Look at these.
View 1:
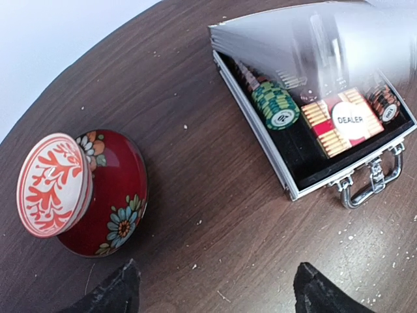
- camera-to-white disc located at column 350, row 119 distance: 21.1 centimeters.
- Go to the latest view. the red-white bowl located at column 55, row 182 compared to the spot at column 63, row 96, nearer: The red-white bowl located at column 55, row 182.
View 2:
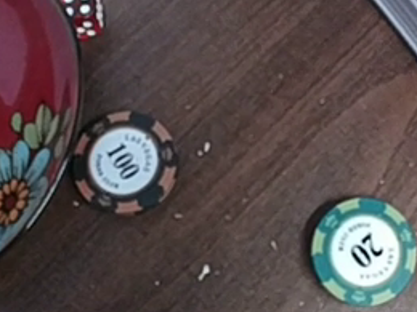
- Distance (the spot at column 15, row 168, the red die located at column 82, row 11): 6.9 centimeters.
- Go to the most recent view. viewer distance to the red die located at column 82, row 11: 21.3 centimeters.
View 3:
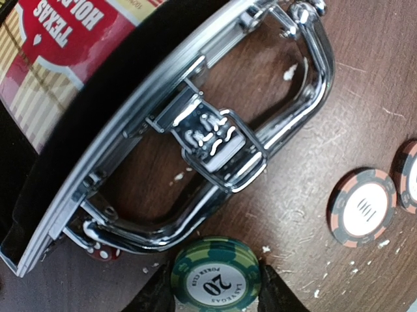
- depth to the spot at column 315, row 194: 8.7 centimeters.
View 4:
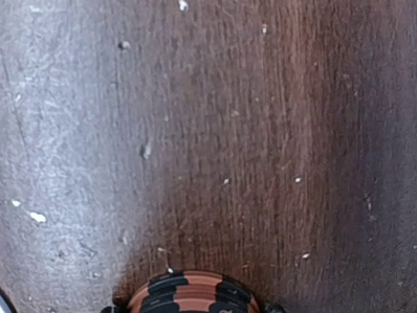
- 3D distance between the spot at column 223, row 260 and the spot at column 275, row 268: 1.5 centimeters.
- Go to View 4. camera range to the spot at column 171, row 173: 8.5 centimeters.
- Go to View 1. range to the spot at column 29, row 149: 28.5 centimeters.
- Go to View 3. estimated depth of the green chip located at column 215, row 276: 8.2 centimeters.
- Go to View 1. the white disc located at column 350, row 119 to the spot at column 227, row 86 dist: 15.7 centimeters.
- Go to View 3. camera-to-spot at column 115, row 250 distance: 7.9 centimeters.
